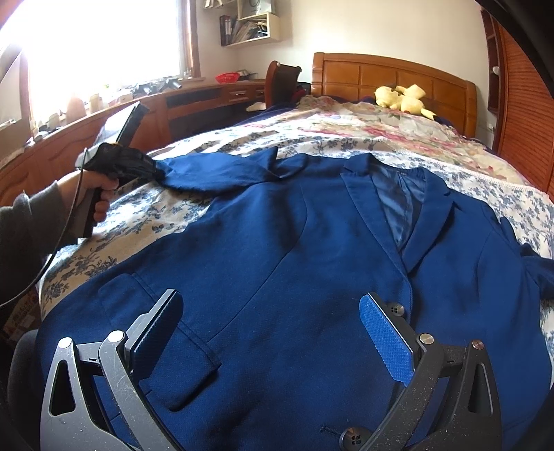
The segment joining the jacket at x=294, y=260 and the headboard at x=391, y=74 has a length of 183 centimetres.
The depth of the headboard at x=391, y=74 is 115 centimetres.
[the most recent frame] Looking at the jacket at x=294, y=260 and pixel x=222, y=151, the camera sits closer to the jacket at x=294, y=260.
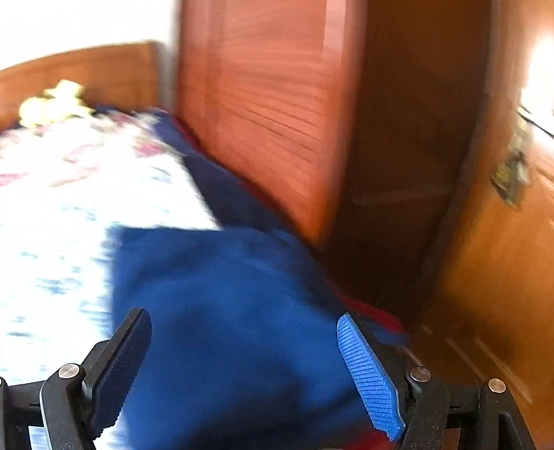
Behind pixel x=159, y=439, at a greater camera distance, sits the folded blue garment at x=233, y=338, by 7 centimetres.
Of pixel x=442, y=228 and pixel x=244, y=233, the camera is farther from pixel x=442, y=228.
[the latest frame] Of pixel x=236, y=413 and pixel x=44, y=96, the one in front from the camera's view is pixel x=236, y=413.
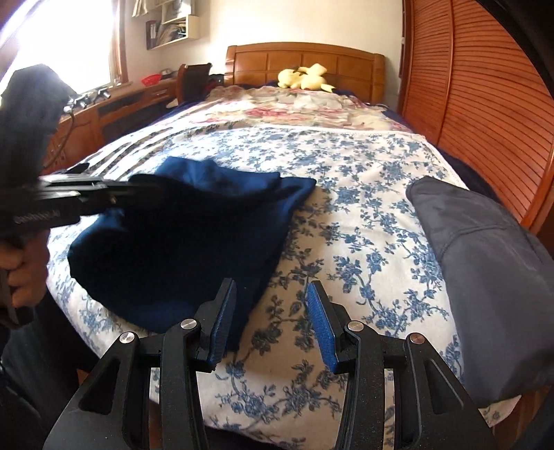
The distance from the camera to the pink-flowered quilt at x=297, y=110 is 107 centimetres.
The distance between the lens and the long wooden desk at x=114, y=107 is 105 centimetres.
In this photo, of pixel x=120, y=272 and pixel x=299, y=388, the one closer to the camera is pixel x=299, y=388.
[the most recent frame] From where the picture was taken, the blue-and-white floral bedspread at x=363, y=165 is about 48 centimetres away.
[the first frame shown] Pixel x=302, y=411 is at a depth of 8 centimetres.
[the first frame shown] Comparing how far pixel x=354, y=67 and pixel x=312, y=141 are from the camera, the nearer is pixel x=312, y=141.
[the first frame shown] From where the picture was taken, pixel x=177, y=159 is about 45 centimetres away.
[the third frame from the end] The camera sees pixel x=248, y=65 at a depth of 173 centimetres.
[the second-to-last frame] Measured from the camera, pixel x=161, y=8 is 151 centimetres away.
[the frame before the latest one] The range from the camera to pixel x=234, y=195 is 65 centimetres.
